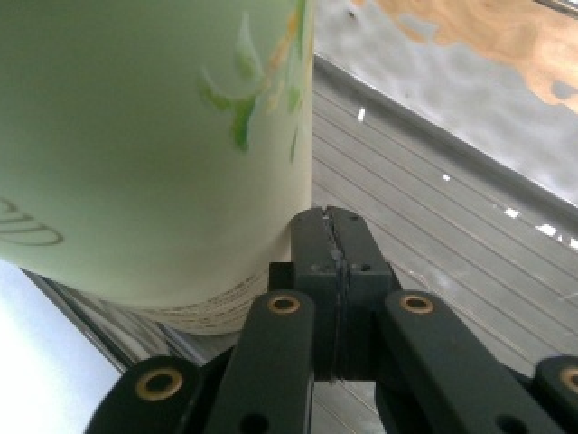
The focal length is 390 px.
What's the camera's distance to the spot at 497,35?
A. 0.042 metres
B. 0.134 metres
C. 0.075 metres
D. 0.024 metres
B.

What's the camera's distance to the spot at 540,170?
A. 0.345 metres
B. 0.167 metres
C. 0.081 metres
B.

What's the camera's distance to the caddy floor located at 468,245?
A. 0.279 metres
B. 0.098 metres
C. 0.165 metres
C.

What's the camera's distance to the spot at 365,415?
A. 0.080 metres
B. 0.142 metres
B.

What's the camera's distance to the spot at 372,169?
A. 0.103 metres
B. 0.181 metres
B.

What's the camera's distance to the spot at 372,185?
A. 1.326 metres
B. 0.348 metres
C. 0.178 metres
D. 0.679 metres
C.

